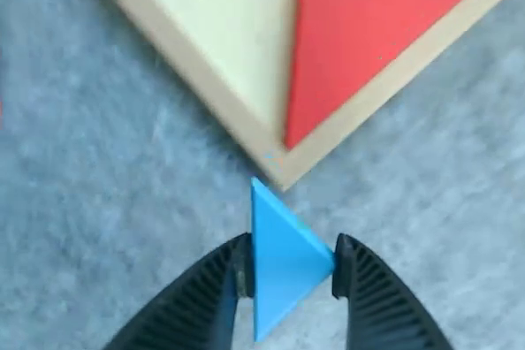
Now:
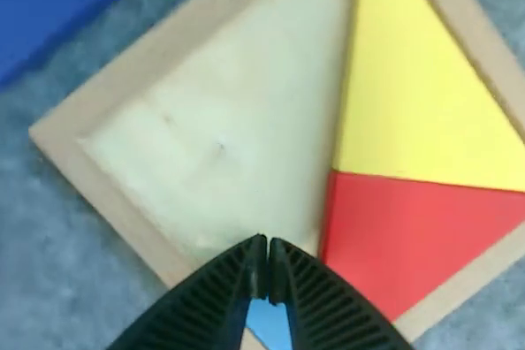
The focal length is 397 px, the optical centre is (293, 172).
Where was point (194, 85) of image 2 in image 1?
out of view
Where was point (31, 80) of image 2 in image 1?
out of view
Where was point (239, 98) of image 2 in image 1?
out of view
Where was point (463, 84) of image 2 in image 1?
out of view
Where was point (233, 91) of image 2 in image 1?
out of view
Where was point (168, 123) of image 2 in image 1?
out of view
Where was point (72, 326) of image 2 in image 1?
[80, 111]
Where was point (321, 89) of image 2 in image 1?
out of view
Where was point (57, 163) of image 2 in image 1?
out of view
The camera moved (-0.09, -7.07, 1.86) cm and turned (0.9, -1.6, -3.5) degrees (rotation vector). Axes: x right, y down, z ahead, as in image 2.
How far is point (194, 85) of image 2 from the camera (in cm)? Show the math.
In image 1: out of view, so can't triangulate
Depth by eye ≈ 11.4 cm
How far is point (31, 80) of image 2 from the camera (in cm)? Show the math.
In image 1: out of view, so can't triangulate
Depth by eye ≈ 11.2 cm
